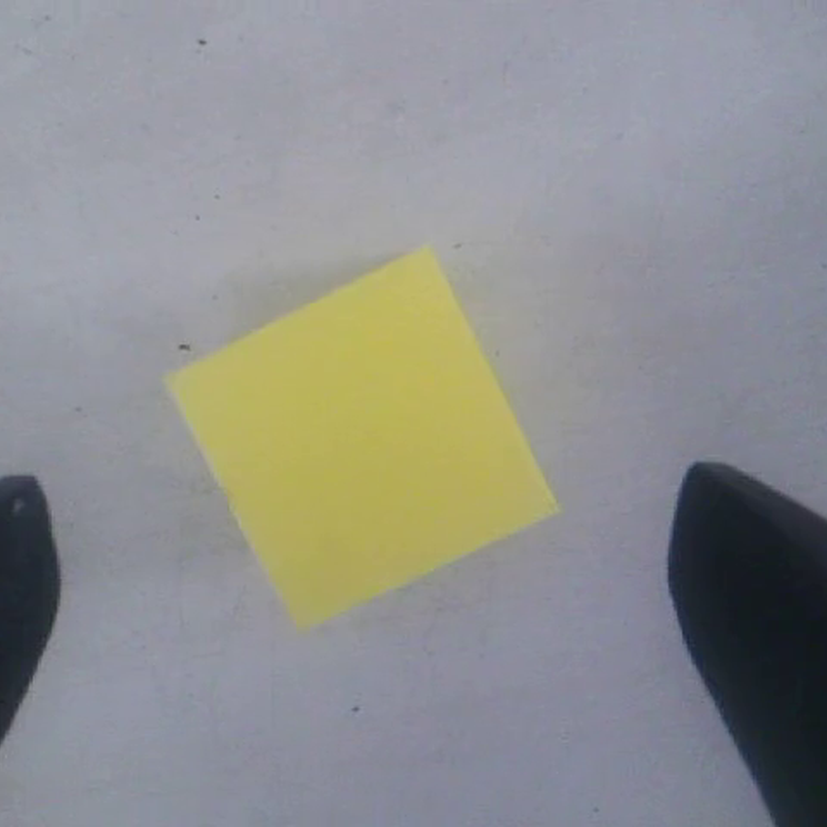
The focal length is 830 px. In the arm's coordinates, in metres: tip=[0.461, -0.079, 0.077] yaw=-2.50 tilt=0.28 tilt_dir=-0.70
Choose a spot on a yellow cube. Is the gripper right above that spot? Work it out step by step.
Yellow cube: at (362, 433)
Going straight down, the gripper lands at: (361, 497)
Gap right in the image ≈ 0.000 m
Gap up in the image ≈ 0.013 m
Image right, in the arm's axes = (cos(yaw), sin(yaw)) = (cos(-2.50), sin(-2.50)) = (-0.801, -0.598)
Image up, in the arm's axes = (-sin(yaw), cos(yaw)) = (0.598, -0.801)
Move = gap right × image right + gap up × image up = 0.000 × (-0.801, -0.598) + 0.013 × (0.598, -0.801) = (0.008, -0.010) m
Goal = tip + move = (0.461, -0.079) + (0.008, -0.010) = (0.469, -0.089) m
Distance to move = √(0.008² + (-0.010)²) = 0.013 m
Lined up (within 0.02 m)? 0.013 < 0.02, so yes
